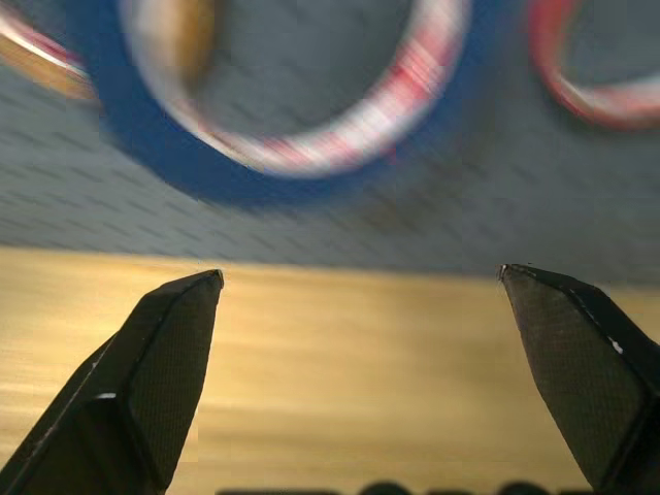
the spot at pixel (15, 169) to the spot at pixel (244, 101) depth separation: 48 mm.
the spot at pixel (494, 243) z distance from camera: 265 mm.
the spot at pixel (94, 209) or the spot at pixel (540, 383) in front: The spot at pixel (540, 383).
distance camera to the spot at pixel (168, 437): 71 mm.
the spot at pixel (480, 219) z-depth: 246 mm.
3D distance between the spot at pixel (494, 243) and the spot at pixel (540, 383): 193 mm.
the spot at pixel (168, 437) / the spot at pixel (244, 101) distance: 147 mm.
